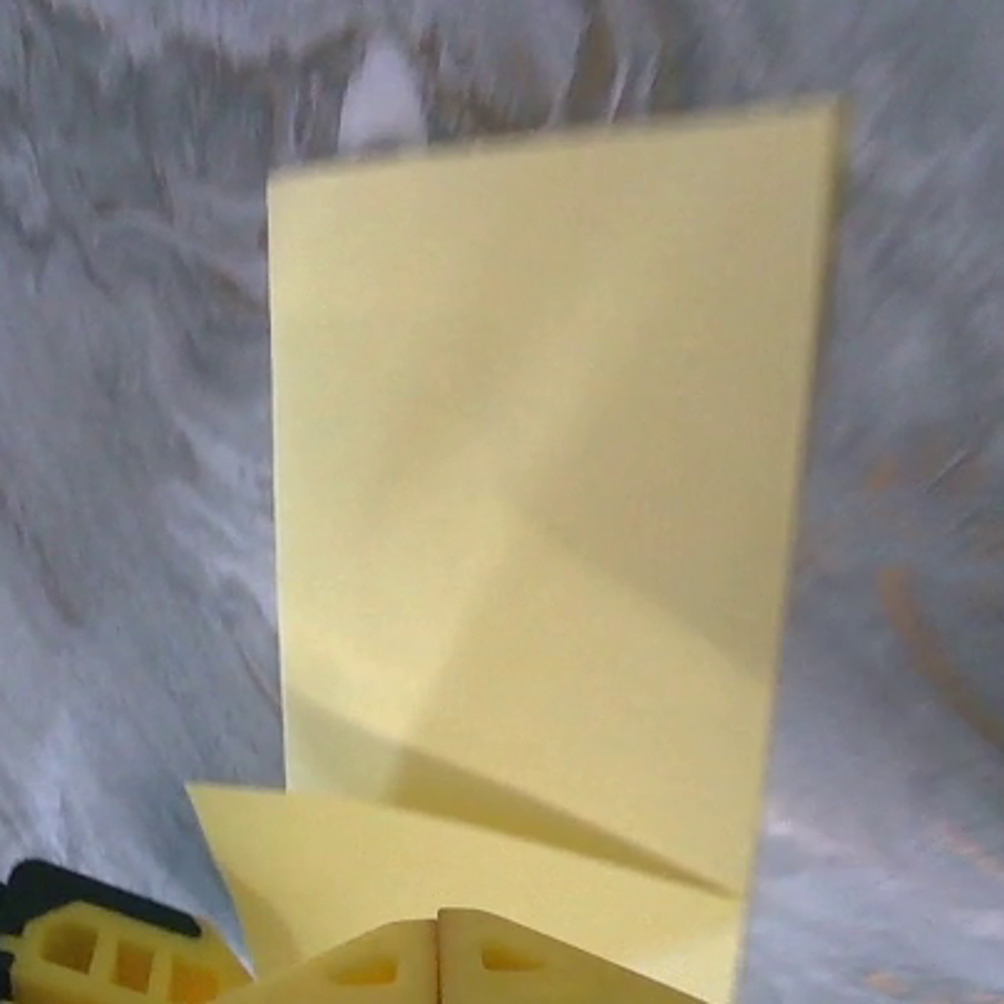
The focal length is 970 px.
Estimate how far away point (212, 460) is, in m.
0.204
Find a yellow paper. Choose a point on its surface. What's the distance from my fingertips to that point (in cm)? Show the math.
Where the fingertips would meet: pixel (439, 965), depth ≈ 9.3 cm
Yellow paper: pixel (543, 341), depth ≈ 13.8 cm
Forward = object depth - fingertip depth = 13.8 - 9.3 = 4.5 cm
Right of the fingertips ≈ 1.5 cm
Down from the fingertips ≈ -7.2 cm
Distance = √(forward² + right² + down²) = √(4.5² + 1.5² + (-7.2)²) = 8.6 cm
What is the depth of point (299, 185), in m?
0.170
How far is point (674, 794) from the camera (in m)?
0.134
